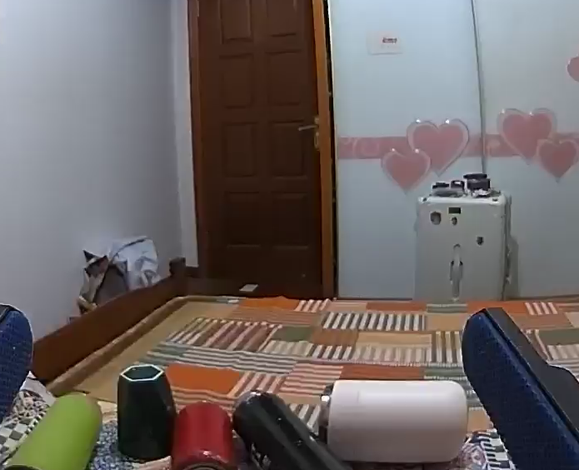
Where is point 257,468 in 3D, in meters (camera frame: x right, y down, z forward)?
(-0.027, 0.235, 0.477)

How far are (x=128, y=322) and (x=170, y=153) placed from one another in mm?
1862

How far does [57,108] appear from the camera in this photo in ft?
6.34

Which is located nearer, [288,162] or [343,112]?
[343,112]

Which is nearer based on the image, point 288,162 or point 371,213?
point 371,213

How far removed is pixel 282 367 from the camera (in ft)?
3.78

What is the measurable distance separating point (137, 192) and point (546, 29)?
2.22 meters

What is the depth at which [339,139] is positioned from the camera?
236.3 cm

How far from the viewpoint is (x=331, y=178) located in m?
2.37

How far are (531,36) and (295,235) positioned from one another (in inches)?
68.42

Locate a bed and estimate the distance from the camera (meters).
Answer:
(383, 344), 1.256 meters

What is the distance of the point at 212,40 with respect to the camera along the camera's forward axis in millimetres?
2992

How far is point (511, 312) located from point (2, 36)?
1.93 metres

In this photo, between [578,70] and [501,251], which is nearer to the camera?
[501,251]

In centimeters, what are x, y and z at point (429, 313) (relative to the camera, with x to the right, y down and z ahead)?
(40.9, 23.5, 146.1)

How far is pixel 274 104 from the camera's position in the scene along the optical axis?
2.98 m

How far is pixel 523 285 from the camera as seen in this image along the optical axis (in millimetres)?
2262

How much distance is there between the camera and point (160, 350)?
125.9cm
